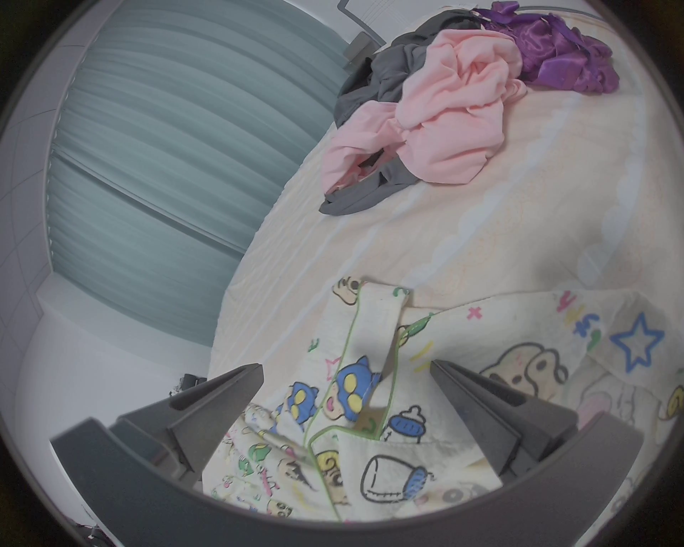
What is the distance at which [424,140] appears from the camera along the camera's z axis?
127 mm

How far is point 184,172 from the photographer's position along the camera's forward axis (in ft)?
3.064

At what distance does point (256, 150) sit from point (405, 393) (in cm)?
141.5

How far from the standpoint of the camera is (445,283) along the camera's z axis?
0.372 feet

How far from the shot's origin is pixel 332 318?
161 millimetres

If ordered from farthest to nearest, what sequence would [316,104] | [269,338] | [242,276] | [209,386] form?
[316,104], [242,276], [269,338], [209,386]

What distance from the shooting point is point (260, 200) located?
1.227m

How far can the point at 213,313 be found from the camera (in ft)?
5.588

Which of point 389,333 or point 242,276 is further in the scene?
point 242,276

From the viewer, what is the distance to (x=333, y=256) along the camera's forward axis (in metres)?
0.240

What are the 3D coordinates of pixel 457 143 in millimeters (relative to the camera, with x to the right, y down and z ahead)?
(91, -102, 110)

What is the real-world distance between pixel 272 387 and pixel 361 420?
0.183 meters

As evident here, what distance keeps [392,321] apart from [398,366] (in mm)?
29

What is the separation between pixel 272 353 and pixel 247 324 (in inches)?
8.61

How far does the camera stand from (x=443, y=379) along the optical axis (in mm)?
75

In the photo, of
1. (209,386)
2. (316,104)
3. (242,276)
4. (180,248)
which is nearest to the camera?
(209,386)

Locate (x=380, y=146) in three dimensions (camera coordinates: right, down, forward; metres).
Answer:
(0.044, -0.141, 0.177)

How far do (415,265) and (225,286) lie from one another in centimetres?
182.8

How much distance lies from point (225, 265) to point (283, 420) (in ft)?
5.311

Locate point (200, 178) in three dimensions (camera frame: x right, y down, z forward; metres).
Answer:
(-0.984, -0.664, 1.003)

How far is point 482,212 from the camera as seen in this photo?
4.23 inches

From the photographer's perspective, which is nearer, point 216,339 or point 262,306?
point 262,306

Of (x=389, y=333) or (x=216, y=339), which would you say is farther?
(x=216, y=339)
